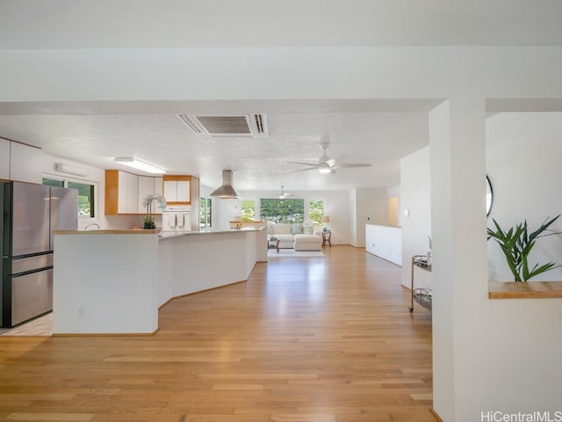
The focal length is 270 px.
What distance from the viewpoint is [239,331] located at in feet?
9.54

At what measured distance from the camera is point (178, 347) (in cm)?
256

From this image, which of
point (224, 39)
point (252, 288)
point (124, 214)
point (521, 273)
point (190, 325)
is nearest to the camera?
point (224, 39)

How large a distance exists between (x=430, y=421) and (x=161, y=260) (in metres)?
3.28

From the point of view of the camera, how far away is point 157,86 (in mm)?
1666

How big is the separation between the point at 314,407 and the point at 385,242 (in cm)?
639

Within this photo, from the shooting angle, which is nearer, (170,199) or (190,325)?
(190,325)

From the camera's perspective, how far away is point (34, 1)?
1286mm

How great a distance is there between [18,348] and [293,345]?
266 cm

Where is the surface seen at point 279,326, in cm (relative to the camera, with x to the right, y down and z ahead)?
(-1, 130, 302)

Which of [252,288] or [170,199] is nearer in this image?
[252,288]

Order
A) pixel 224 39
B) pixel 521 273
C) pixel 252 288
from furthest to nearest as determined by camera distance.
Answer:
pixel 252 288 > pixel 521 273 > pixel 224 39

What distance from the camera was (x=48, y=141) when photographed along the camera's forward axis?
365 cm

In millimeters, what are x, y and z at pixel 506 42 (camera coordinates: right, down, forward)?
(1350, -1008, 1601)

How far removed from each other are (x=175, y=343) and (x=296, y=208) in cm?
927

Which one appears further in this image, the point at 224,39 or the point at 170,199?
the point at 170,199

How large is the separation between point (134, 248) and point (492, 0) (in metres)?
3.36

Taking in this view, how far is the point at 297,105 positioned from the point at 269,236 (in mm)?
8845

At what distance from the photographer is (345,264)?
687 centimetres

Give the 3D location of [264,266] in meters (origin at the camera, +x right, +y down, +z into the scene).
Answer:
(-0.40, 1.37, 6.56)

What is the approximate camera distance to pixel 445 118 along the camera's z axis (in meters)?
1.64

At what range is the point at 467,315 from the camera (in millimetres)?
1583

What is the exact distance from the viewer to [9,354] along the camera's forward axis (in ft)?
8.06
